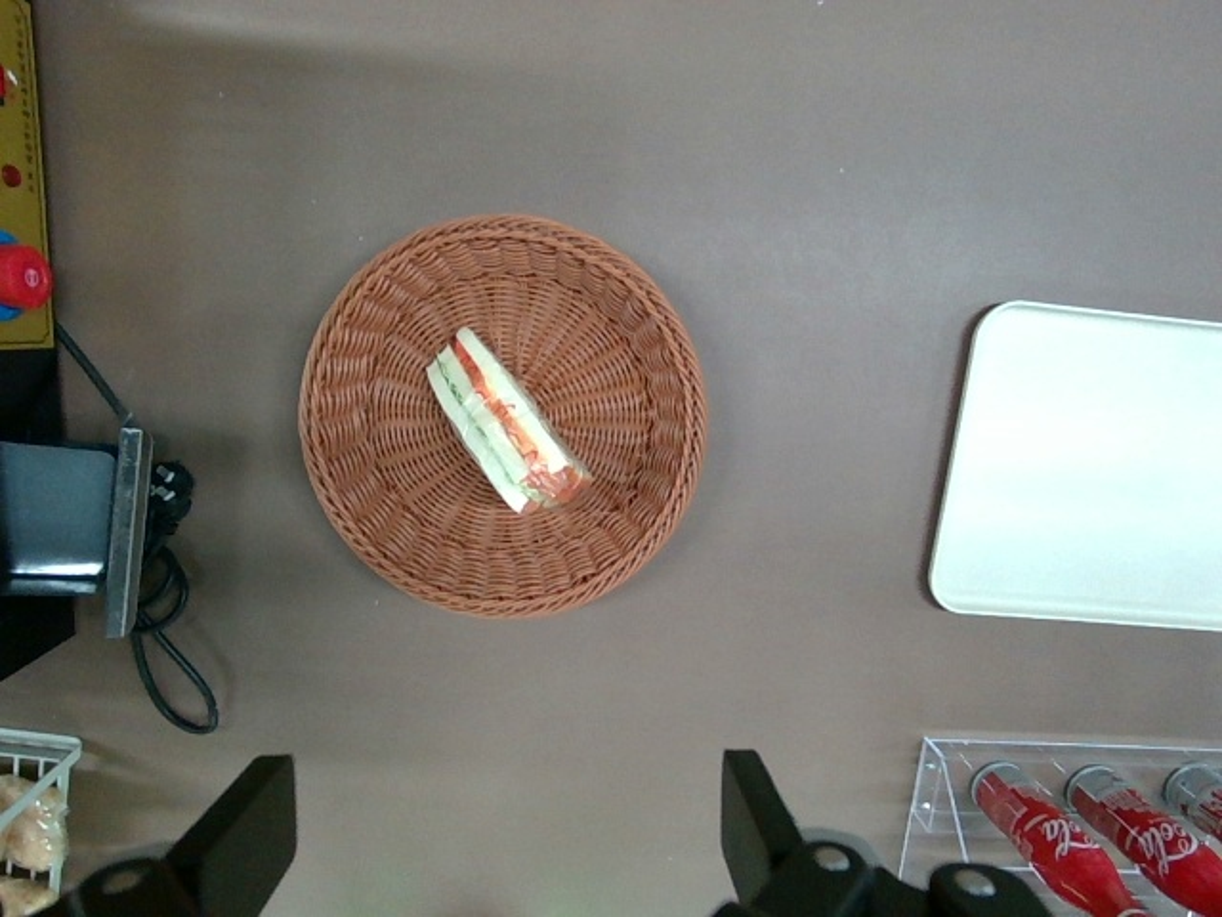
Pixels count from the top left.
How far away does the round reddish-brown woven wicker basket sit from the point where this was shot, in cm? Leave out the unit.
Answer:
57
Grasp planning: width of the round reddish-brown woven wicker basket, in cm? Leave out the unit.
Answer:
29
